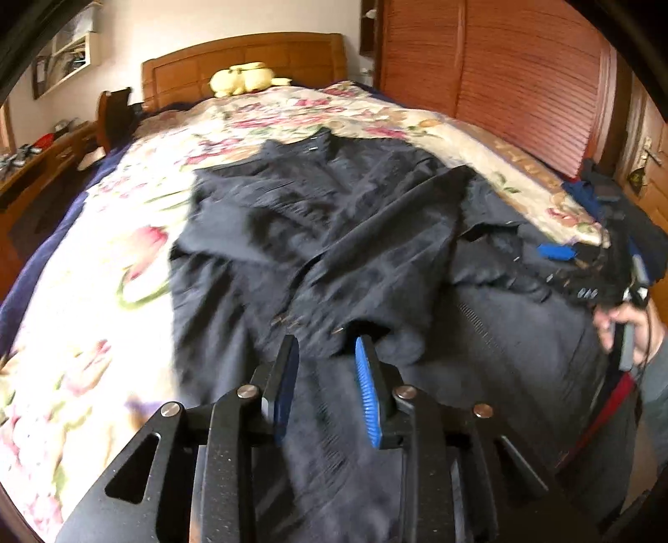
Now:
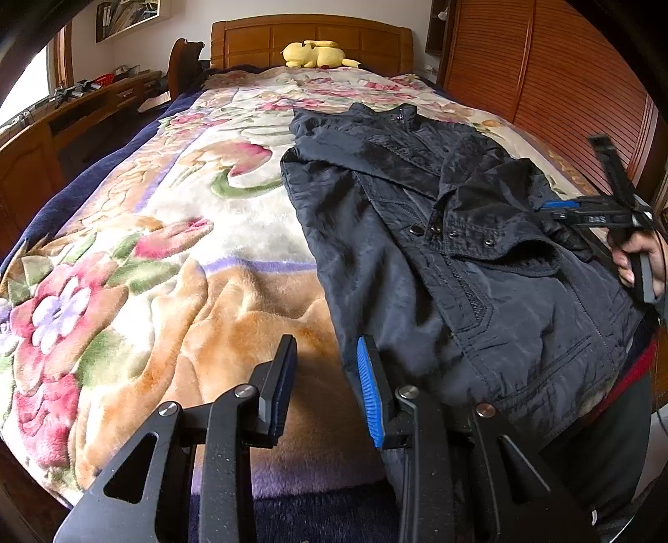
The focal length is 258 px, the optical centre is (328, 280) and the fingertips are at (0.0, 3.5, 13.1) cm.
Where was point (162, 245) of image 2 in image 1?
[80, 379]
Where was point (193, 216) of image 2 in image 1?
[101, 339]
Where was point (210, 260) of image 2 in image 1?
[111, 401]
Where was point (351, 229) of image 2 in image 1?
[214, 361]
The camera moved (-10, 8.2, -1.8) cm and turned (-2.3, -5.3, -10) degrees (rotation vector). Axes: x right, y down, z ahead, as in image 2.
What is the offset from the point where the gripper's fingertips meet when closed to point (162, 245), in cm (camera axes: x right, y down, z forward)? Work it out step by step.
Same point in image 1: (80, 379)
Lens distortion: too large to triangulate
Depth ≈ 20.1 cm
Right of the camera ≈ -15.3 cm
Down from the camera ≈ -3.2 cm
Offset = (right, down, depth) - fingertips = (-15.3, -3.2, 20.1) - (0.0, 3.5, 13.1) = (-15.3, -6.7, 7.0) cm
If I closed now, would that point be between the fingertips? no
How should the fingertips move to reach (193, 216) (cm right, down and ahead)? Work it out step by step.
Same point in image 1: (101, 339)
Lens distortion: too large to triangulate
Depth ≈ 24.0 cm
Right of the camera ≈ -14.3 cm
Down from the camera ≈ -6.7 cm
Offset = (right, down, depth) - fingertips = (-14.3, -6.7, 24.0) - (0.0, 3.5, 13.1) = (-14.3, -10.2, 10.9) cm
If I closed now, would that point be between the fingertips? no
